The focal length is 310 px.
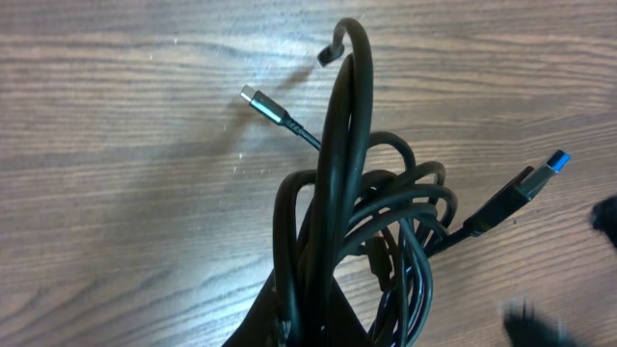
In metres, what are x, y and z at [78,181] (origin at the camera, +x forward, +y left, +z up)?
(0.207, 0.154, -0.005)

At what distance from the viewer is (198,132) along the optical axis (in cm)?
22.0

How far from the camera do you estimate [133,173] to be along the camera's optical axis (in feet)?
0.702

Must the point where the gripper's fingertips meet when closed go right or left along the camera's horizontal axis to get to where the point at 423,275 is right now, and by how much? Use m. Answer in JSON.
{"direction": "right", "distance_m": 0.056}

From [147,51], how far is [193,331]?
0.207 metres

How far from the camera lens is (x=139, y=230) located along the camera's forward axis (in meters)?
0.221

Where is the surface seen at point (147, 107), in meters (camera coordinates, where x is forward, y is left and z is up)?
(0.209, 0.109, 0.045)

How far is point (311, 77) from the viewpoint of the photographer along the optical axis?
0.762 feet

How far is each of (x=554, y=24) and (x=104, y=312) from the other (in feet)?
1.439

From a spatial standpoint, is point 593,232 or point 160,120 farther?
point 593,232

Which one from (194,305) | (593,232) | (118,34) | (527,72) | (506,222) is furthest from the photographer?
(593,232)

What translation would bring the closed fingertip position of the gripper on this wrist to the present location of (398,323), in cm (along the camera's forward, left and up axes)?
(5.3, -4.3, -3.7)

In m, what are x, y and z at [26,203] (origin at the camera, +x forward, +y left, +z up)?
(0.202, 0.184, -0.020)

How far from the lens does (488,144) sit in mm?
281

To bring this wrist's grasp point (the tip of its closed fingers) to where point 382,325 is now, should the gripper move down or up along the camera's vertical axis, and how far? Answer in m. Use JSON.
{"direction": "down", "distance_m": 0.040}

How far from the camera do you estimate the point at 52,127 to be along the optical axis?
0.198 m

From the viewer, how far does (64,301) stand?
21.7 centimetres

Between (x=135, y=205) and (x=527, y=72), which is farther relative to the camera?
(x=527, y=72)

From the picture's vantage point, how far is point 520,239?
0.309 metres

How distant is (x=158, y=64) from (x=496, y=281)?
35.4 centimetres

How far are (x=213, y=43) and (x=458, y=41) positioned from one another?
0.195 metres

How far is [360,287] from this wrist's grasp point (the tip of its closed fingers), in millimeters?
195

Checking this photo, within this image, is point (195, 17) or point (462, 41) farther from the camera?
point (462, 41)

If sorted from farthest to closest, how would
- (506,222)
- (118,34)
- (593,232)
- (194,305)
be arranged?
1. (593,232)
2. (506,222)
3. (194,305)
4. (118,34)

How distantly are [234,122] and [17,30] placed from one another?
136 millimetres

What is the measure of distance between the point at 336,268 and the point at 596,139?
29.2cm

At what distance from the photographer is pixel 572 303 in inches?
13.46
